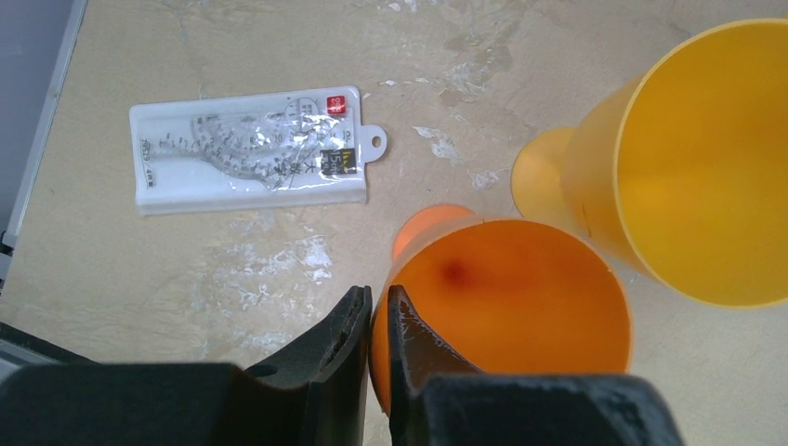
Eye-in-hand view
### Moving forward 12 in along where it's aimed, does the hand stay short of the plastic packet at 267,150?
No.

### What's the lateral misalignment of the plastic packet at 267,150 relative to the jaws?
89 mm left or so.

